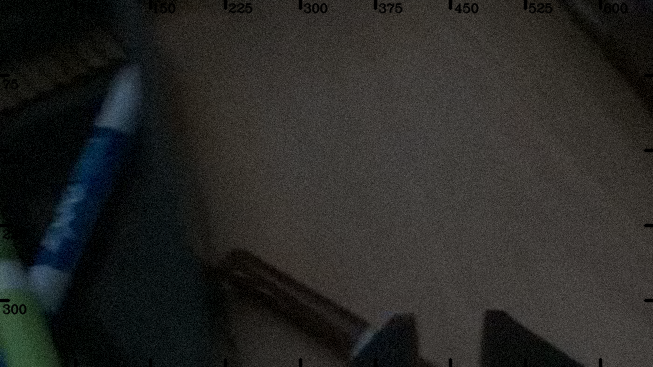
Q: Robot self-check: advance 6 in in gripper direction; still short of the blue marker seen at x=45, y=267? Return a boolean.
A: False
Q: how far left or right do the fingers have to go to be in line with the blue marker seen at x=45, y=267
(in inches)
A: I'd say 4.3 in left.
